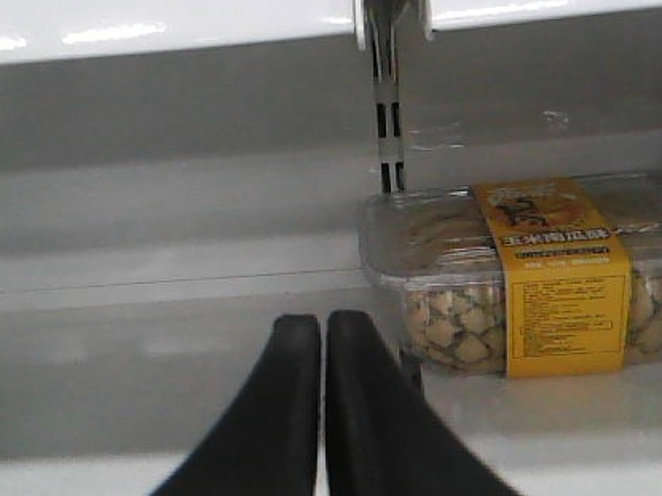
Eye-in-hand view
Operator: Which is the far one, point (331, 166) or point (219, 434)?
Options: point (331, 166) | point (219, 434)
Robot: point (331, 166)
